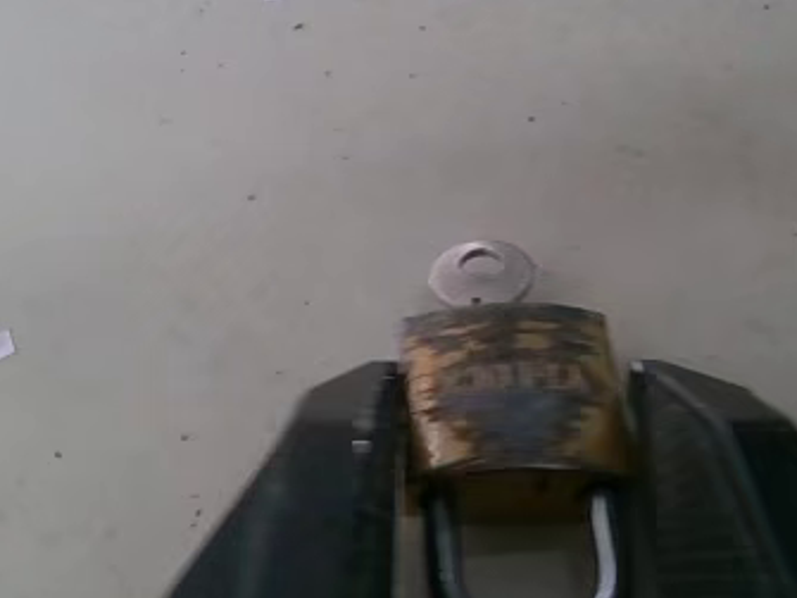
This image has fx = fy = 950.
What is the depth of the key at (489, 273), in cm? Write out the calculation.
True size ~ 1.4 cm
Edges: (429, 273), (534, 273)
Apparent size = 534 - 429 = 105 px
Distance = focal length * true size / apparent size = 950 * 1.4 / 105 = 12.7 cm
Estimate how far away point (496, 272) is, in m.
0.12
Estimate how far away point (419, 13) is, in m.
0.17
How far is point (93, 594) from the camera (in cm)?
9.9
